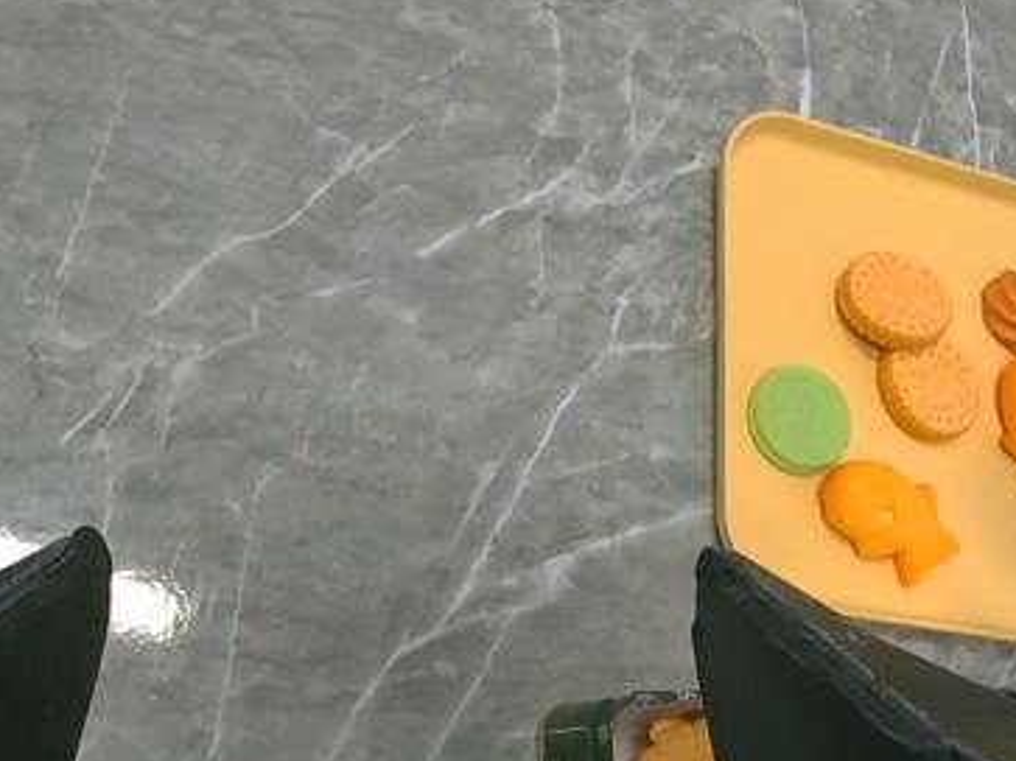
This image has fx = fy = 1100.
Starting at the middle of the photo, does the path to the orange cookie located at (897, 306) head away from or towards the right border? towards
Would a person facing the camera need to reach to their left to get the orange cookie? yes
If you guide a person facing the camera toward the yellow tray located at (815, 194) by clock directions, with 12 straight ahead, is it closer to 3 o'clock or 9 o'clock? 9 o'clock
